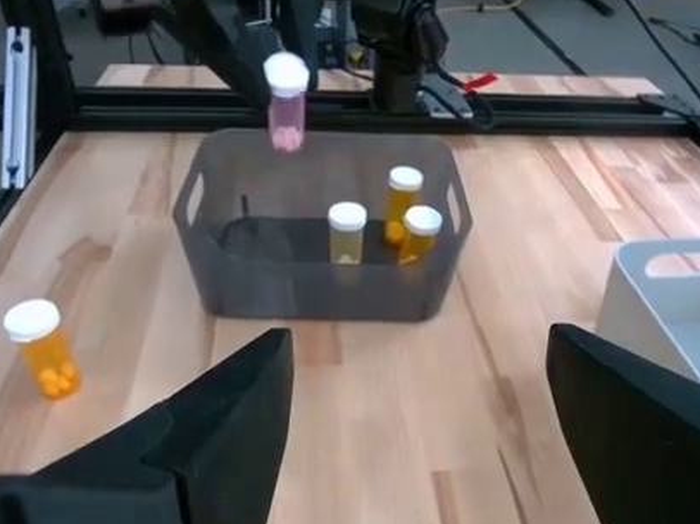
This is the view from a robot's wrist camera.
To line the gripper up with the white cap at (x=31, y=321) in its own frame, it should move 8 inches left and 3 inches down.
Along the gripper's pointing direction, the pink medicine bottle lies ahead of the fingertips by 9 inches.
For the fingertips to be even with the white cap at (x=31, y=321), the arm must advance 7 inches.
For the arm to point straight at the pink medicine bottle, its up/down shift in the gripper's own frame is 2 inches up.
